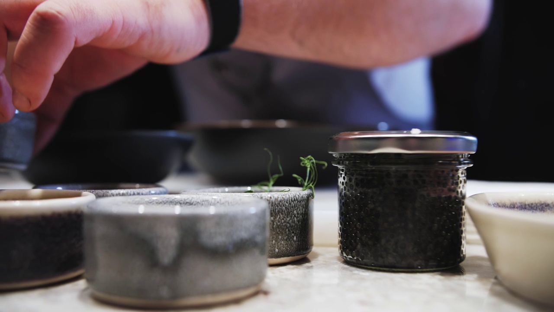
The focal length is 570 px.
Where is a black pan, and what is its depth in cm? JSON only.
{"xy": [250, 156], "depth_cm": 46.2}
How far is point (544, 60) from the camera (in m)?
0.620
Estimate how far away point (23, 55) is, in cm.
27.6
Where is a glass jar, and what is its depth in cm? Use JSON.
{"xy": [402, 198], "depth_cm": 26.7}
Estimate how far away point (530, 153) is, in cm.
63.4
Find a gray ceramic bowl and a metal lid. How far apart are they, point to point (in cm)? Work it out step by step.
Gray ceramic bowl: pixel (175, 249), depth ≈ 22.1 cm
Metal lid: pixel (403, 142), depth ≈ 26.2 cm
Gap across the image ≈ 10.6 cm
Depth gap = 26.2 - 22.1 = 4.1 cm
Total distance = √(gap across the image² + depth gap²) = √(10.6² + 4.1²) = 11.4 cm
